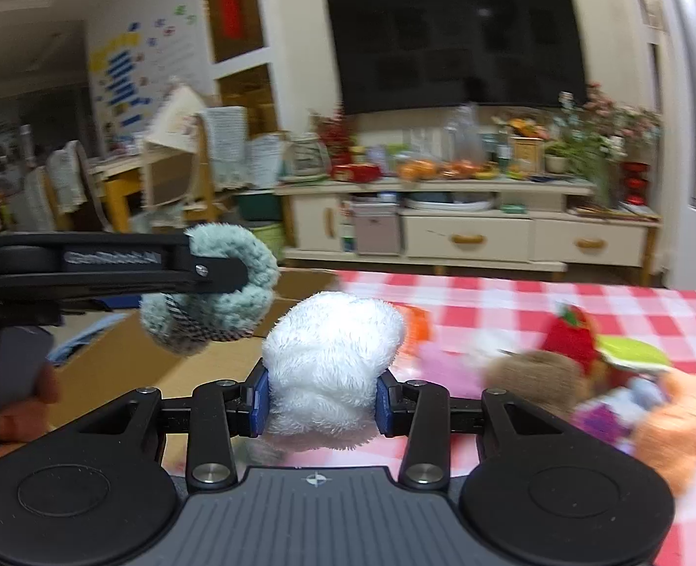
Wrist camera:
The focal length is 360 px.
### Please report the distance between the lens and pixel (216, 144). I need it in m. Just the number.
1.49

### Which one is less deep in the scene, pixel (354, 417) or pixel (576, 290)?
pixel (354, 417)

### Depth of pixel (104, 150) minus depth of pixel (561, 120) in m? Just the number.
1.27

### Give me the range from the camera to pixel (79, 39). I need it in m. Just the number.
2.11

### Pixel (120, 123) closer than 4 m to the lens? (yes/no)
yes

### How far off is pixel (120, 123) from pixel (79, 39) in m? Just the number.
1.25

